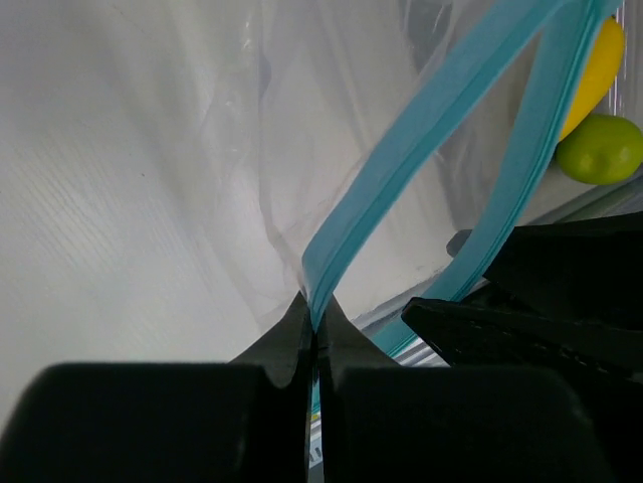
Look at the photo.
Operator: I wonder if the spot at pixel (x=45, y=37) is further away from the camera than the spot at pixel (x=49, y=348).
Robot: No
Operator: What depth would a depth sensor at the camera report for the spot at pixel (x=420, y=286), in mm?
Robot: 439 millimetres
Operator: Which of the spot at pixel (x=272, y=265) and the spot at pixel (x=565, y=160) is at the greater distance from the camera?
Robot: The spot at pixel (x=565, y=160)
Operator: What depth would a depth sensor at the camera report for the spot at pixel (x=280, y=217), in mm?
Robot: 348 millimetres
